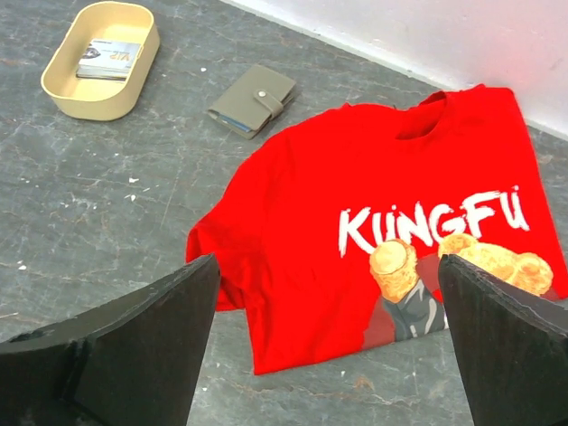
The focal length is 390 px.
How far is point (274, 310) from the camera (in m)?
0.40
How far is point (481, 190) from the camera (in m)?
0.49
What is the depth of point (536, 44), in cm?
51.1
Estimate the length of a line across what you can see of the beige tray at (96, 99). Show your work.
Real size ≈ 12.1 cm
Opposite edges: (63, 40), (143, 80)
Size in the image = √((143 − 63)² + (80 − 40)²) = 89 px
